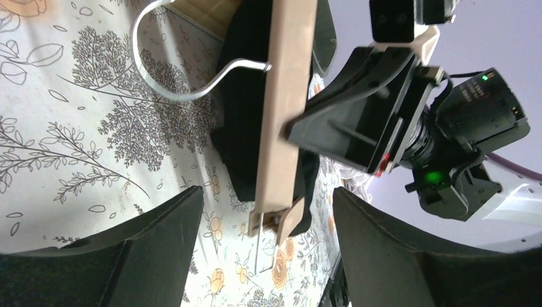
Input: Please find the distance between the black fabric near [241, 86] and the gripper's fingertips. Answer in a sentence.
Output: Distance is 4.5 in.
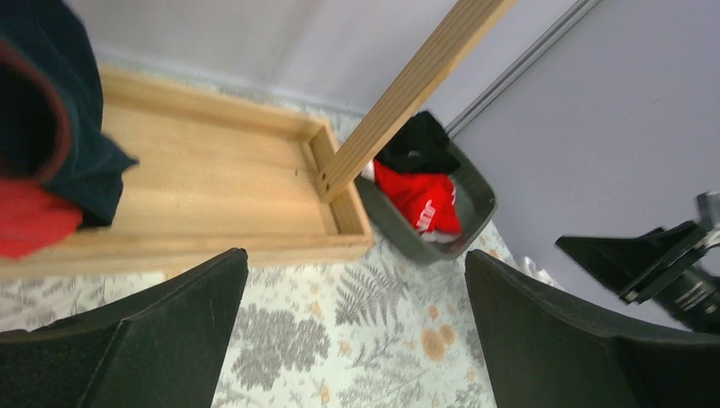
Input: Please find the distance between the wooden rod near [458, 25] and the gripper's fingertips. Answer in a sentence.
Output: Distance is 13.0 in.
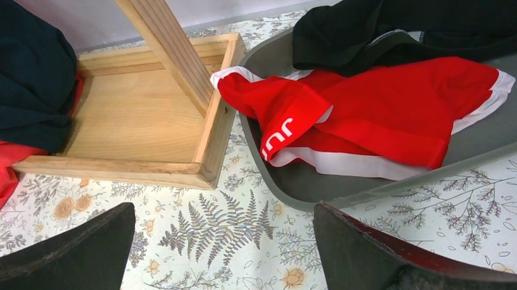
Input: Please find the distance between the grey tray near [497, 138] and the gripper's fingertips. Answer in a sentence.
Output: Distance is 13.5 in.
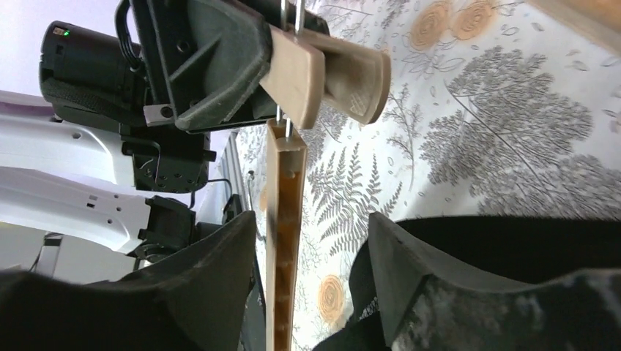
Input: Please find the distance between the wooden clip near [285, 148] and the gripper's fingertips. Answer in a sentence.
Output: Distance is 1.7 in.
